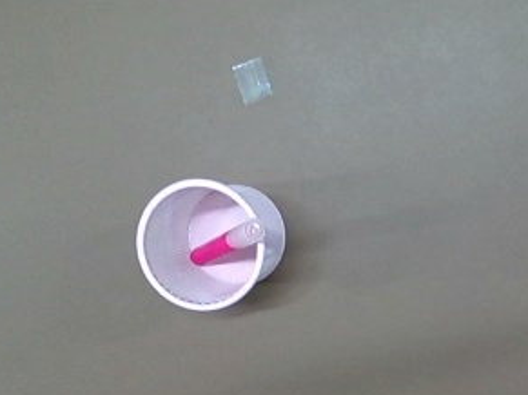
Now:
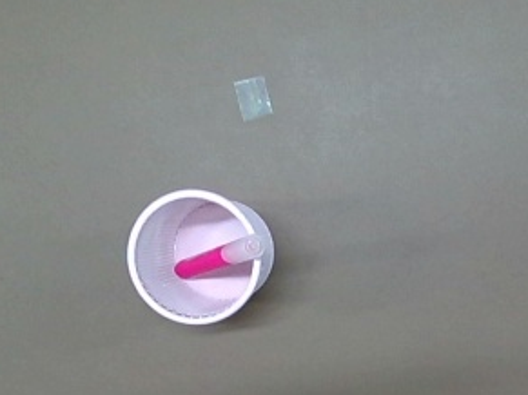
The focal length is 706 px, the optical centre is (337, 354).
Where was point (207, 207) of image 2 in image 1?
[214, 194]
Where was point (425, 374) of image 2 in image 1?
[444, 343]
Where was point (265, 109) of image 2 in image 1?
[265, 91]
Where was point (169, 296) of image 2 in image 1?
[181, 284]
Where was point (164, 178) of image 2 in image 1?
[172, 167]
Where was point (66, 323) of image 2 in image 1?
[93, 316]
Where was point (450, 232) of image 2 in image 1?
[459, 199]
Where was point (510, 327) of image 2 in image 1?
out of view
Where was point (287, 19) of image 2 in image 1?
out of view
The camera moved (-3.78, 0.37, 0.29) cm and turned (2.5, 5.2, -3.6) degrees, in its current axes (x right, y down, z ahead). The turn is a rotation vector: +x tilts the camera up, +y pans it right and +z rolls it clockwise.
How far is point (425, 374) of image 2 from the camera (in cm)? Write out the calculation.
In image 1: (444, 343)
Lens distortion: small
With the camera's turn undone = (444, 343) rotated by (-2.5, -5.2, 3.6) degrees = (379, 378)
Shift in x = 379 - 425 = -46 px
Pixels from centre = 379 - 337 = 42 px
Depth = (focal length × move right - pixels from centre × move ahead) / shift = (706 × (-3.78) - 42 × 0.29) / (-46) = (-2668.68 - 12.18) / (-46) = -2680.86 / (-46) = 58.3 cm
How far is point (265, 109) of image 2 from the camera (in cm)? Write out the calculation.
In image 1: (265, 91)
Lens distortion: small
With the camera's turn undone = (265, 91) rotated by (-2.5, -5.2, 3.6) degrees = (217, 117)
Shift in x = 217 - 265 = -48 px
Pixels from centre = 217 - 337 = -120 px
Depth = (focal length × move right - pixels from centre × move ahead) / shift = (706 × (-3.78) - (-120) × 0.29) / (-48) = (-2668.68 - (-34.8)) / (-48) = -2633.88 / (-48) = 54.9 cm
